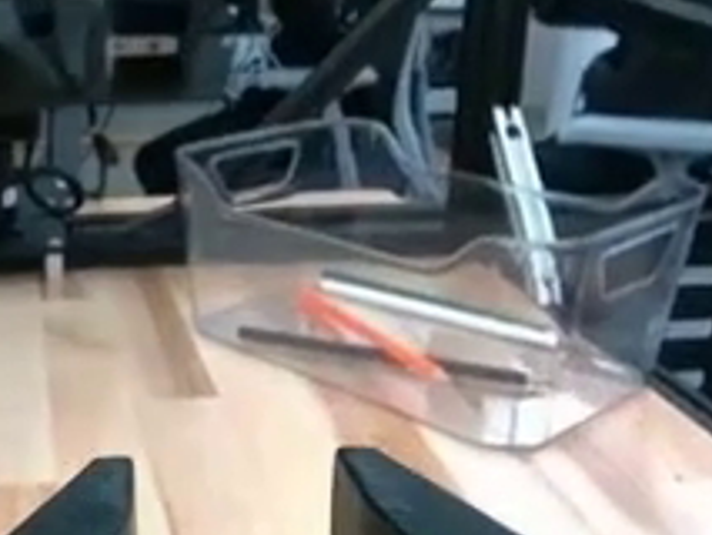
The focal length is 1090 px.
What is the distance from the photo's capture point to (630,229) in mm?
526

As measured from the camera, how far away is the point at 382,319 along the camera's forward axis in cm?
55.9

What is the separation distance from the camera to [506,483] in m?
0.51

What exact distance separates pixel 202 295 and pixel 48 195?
186 millimetres

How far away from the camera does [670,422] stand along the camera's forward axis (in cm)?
58.0

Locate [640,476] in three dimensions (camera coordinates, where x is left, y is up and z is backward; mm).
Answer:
(-125, -96, -526)

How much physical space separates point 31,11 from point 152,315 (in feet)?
0.68

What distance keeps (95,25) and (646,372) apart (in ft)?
1.15

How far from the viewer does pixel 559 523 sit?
0.48 metres

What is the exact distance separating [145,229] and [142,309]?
11.2cm

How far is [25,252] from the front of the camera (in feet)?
2.36

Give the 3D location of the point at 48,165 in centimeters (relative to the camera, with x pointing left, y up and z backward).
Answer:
(21.4, 7.2, -73.4)

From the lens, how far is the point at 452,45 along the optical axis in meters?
0.82

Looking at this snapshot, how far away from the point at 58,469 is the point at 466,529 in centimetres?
42.3

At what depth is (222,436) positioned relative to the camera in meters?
0.52

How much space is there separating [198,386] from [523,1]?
14.70 inches

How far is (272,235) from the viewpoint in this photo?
0.59 meters

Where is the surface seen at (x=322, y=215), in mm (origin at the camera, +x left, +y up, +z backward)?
(26, 36, -769)
